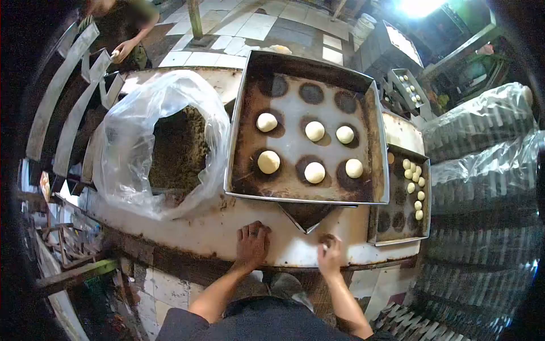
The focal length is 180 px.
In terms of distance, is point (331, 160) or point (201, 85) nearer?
point (201, 85)

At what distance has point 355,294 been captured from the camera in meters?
1.495

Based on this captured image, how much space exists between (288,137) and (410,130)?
76.8 centimetres

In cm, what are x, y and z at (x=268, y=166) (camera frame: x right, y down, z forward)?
(-3.5, -3.1, 39.8)

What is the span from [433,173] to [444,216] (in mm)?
548

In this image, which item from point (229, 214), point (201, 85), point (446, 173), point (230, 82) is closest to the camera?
point (201, 85)

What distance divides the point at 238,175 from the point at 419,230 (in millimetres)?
889

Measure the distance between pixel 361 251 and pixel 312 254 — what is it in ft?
0.684

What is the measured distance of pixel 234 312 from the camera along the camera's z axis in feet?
1.690

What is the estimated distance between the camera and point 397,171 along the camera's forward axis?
0.684m

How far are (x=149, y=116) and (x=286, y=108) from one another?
1.142 ft

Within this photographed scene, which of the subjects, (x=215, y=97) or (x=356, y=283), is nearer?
(x=215, y=97)

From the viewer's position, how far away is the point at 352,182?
469 millimetres

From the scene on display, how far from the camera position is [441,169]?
1.333m

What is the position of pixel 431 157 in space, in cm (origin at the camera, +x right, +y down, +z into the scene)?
(184.1, -28.9, 158.6)

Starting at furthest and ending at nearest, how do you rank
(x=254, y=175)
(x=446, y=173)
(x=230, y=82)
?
(x=446, y=173)
(x=230, y=82)
(x=254, y=175)

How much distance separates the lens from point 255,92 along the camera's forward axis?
454 millimetres

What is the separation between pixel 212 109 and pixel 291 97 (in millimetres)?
257

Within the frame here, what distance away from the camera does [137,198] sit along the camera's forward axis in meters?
0.277

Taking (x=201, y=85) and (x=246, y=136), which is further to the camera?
(x=246, y=136)

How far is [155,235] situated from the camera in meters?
0.472

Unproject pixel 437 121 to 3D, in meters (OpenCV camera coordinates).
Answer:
(1.922, -0.737, 1.446)

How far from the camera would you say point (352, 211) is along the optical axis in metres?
0.623
